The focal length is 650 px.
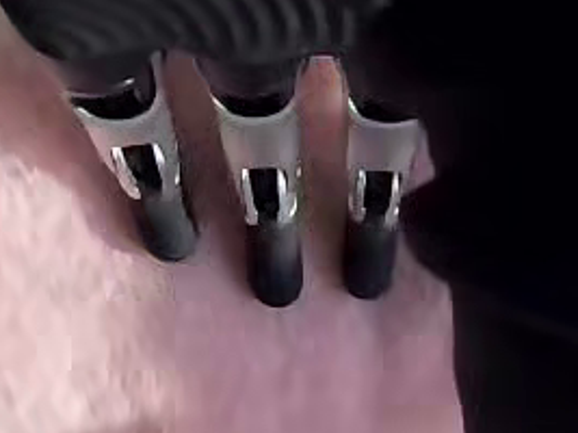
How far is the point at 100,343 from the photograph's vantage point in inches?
6.79

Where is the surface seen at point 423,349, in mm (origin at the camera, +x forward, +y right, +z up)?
(175, 37, -36)

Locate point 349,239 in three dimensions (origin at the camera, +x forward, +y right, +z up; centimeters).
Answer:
(16.7, 1.5, -0.6)

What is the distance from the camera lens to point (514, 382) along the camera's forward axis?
7.2 centimetres

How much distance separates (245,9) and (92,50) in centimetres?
3.1

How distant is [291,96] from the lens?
14.5cm

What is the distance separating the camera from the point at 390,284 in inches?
6.83

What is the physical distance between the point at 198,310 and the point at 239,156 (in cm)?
4.3

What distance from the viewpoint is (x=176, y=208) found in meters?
0.17

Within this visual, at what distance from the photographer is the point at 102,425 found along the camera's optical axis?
169mm

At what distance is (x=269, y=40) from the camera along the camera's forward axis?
9.0cm

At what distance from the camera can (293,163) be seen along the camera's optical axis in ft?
0.51

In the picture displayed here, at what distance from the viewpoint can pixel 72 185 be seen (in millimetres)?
180

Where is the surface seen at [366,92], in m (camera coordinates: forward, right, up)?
(0.085, 0.010, 0.015)

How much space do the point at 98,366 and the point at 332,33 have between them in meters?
0.12

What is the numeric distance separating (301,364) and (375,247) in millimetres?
35

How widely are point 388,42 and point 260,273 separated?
99 mm
